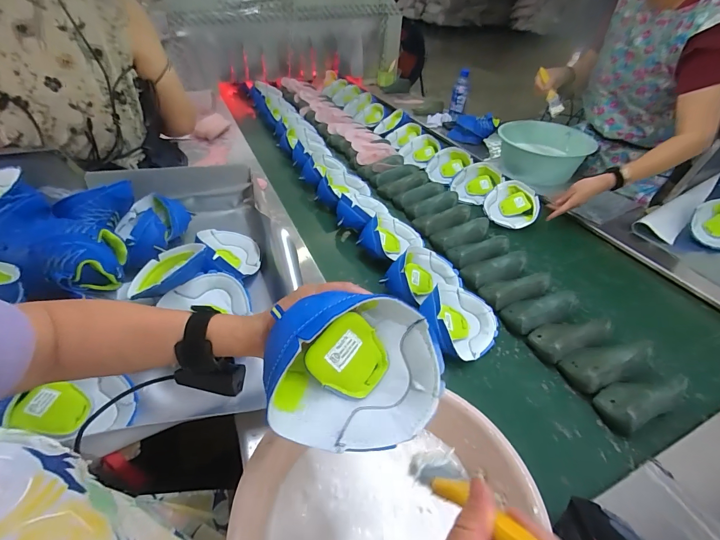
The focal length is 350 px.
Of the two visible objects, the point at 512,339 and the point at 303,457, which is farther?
the point at 512,339

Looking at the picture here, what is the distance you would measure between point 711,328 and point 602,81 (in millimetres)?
765

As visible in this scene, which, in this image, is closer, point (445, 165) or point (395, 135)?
point (445, 165)

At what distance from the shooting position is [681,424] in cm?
59.5

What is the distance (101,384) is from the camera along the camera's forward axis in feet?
1.689

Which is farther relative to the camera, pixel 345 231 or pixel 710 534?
pixel 345 231

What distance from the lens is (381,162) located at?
1.238 meters

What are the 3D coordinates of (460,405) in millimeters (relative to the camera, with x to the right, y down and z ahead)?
(127, 172, 445)

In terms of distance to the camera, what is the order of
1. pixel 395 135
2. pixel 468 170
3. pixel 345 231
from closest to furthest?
1. pixel 345 231
2. pixel 468 170
3. pixel 395 135

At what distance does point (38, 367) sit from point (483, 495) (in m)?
0.395

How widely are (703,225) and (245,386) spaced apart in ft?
4.171

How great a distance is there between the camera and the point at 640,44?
0.969m

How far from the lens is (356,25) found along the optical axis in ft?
6.466

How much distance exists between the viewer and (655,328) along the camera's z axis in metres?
0.781

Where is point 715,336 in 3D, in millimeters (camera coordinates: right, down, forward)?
(766, 144, 760)

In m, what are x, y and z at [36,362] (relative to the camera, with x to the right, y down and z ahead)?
(-0.300, 0.086, 0.326)

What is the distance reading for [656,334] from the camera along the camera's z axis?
2.515 feet

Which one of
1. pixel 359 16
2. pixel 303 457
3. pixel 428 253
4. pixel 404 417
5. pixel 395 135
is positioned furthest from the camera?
pixel 359 16

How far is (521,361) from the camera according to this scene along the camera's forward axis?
2.261 ft

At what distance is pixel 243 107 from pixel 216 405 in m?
1.794

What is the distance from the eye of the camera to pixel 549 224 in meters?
1.059

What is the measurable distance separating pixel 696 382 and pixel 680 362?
0.157ft

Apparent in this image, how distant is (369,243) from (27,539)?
2.436 feet
